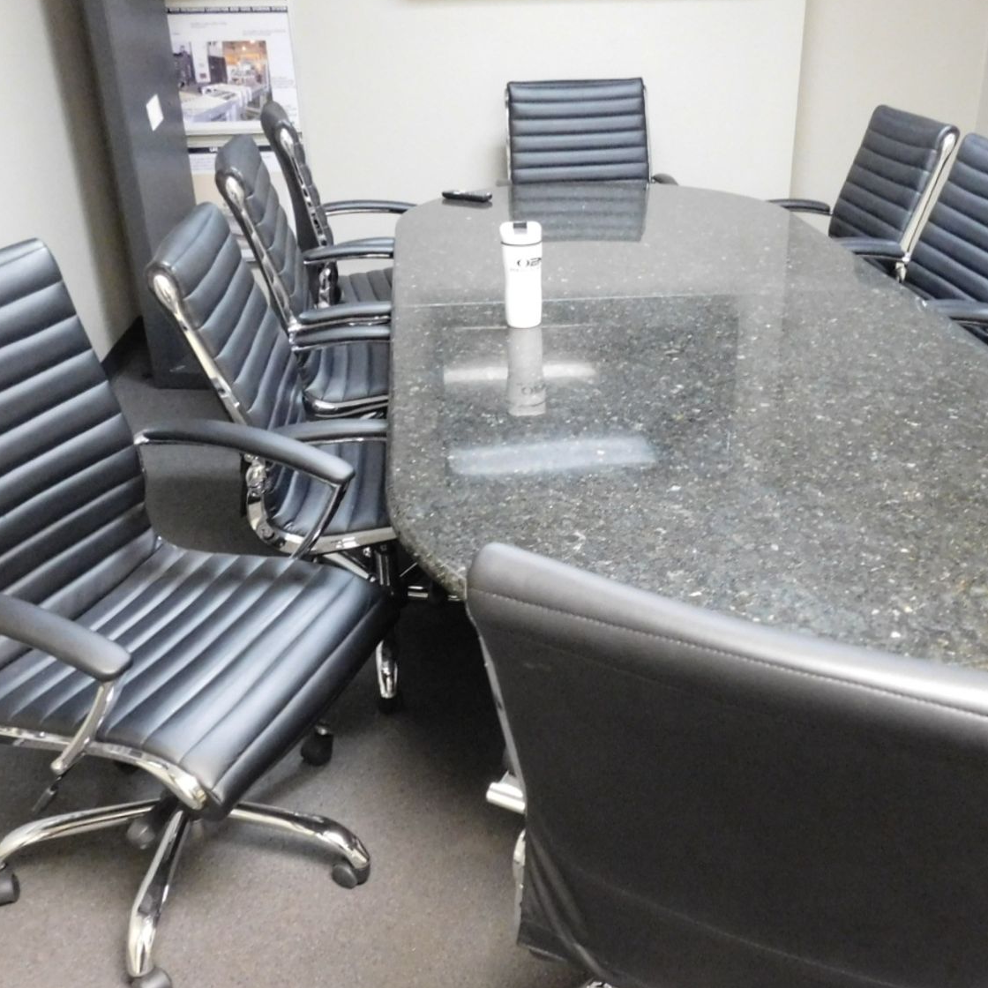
(1) Need depth of the chair backrest at 808,830 from the camera.
Solution: Roughly 1.01m.
(2) which one is more distant the spot at 385,934 or the black leather office chair at 281,410
Solution: The black leather office chair at 281,410, by depth.
(3) Calculate the distance from the spot at 145,664 to the black leather office chair at 281,410.
Solution: Approximately 0.60m.
